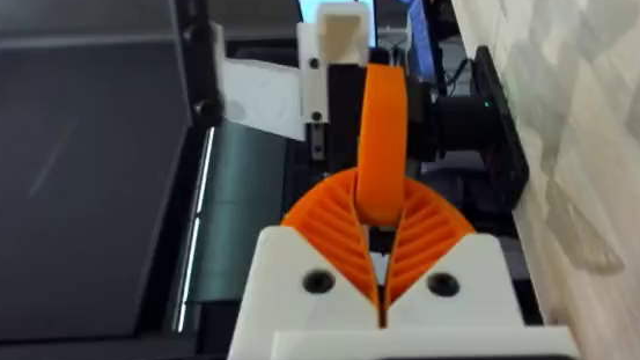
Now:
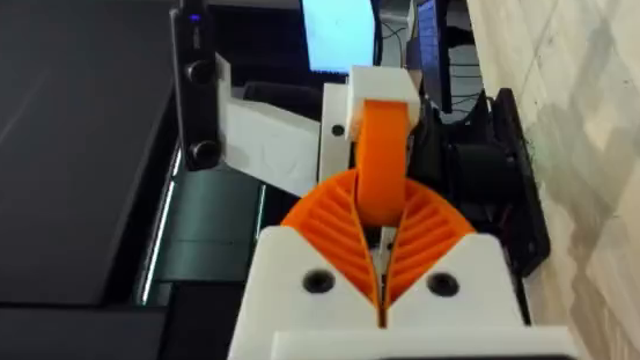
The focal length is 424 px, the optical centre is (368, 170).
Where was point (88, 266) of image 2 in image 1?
[120, 295]
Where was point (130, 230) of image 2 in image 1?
[157, 257]
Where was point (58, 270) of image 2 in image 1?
[92, 300]
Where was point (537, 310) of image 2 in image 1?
[525, 233]
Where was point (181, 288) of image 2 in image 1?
[212, 311]
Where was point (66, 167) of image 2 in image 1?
[94, 202]
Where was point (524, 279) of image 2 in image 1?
[513, 211]
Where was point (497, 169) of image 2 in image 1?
[476, 113]
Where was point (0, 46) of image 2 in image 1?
[27, 95]
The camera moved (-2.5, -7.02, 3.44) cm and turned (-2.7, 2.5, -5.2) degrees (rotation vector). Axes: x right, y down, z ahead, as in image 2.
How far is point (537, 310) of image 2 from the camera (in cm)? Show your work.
Same point in image 1: (525, 233)
Lens distortion: small
Without the rotation = (525, 233) rotated by (2.7, -2.5, 5.2) degrees = (498, 225)
Parallax in y = 225 - 310 = -85 px
Pixels from centre = 225 - 170 = 55 px
Depth = (focal length · move down - pixels from centre · move ahead) / parallax = (424 · (-7.02) - 55 · 3.44) / (-85) = (-2976.48 - 189.2) / (-85) = -3165.68 / (-85) = 37.2 cm
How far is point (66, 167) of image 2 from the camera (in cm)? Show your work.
Same point in image 1: (94, 202)
Lens distortion: small
Without the rotation = (94, 202) rotated by (2.7, -2.5, 5.2) degrees = (66, 156)
Parallax in y = 156 - 167 = -11 px
Pixels from centre = 156 - 170 = -14 px
Depth = (focal length · move down - pixels from centre · move ahead) / parallax = (424 · (-7.02) - (-14) · 3.44) / (-11) = (-2976.48 - (-48.16)) / (-11) = -2928.32 / (-11) = 266.2 cm
